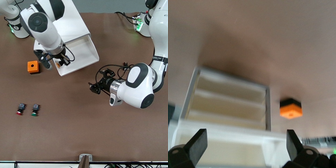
State how much farther from the camera the point at column 281, row 66 is than the point at column 195, row 23. The additional distance from the camera to the point at column 281, row 66, beyond the point at column 195, row 23, is 10.6 cm.
Report the depth value at the point at column 204, row 157. In this image, the depth of the point at column 204, row 157 is roughly 35.1 cm.
In three-dimensional space, how far apart are the point at column 204, row 157 and the point at column 334, row 65? The point at column 334, row 65 lies at a distance from the point at column 204, row 157 of about 44.9 cm.
Let me know the depth of the point at column 334, row 65. The point at column 334, row 65 lies at roughly 40.2 cm from the camera.
nearer the camera? the point at column 179, row 15 or the point at column 174, row 78 Of the point at column 179, row 15 and the point at column 174, row 78, the camera is closer to the point at column 179, row 15.
Measure how far the point at column 281, row 66 and the point at column 179, row 15 are from each other. A string stretched from the point at column 281, row 66 to the point at column 179, row 15 would measure 30.2 cm.
If I'm looking through this camera, how far away is the point at column 307, row 13? From where the picture was taken, the point at column 307, row 13 is about 27.8 cm away.
How long would a straight line from the point at column 307, row 13 to the point at column 174, row 78 be? The actual distance between the point at column 307, row 13 and the point at column 174, row 78 is close to 51.8 cm.
